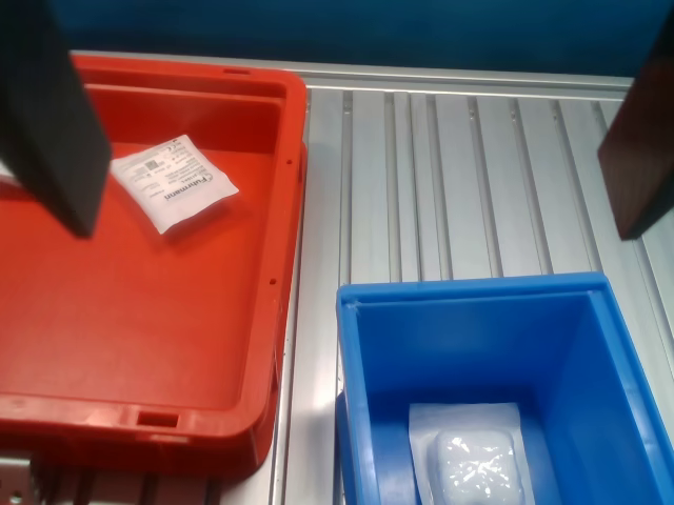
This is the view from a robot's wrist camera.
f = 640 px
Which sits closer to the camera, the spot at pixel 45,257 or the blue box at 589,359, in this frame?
The blue box at 589,359
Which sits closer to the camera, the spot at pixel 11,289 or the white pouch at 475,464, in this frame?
The white pouch at 475,464
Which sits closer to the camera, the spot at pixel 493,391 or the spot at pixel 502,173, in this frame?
The spot at pixel 493,391
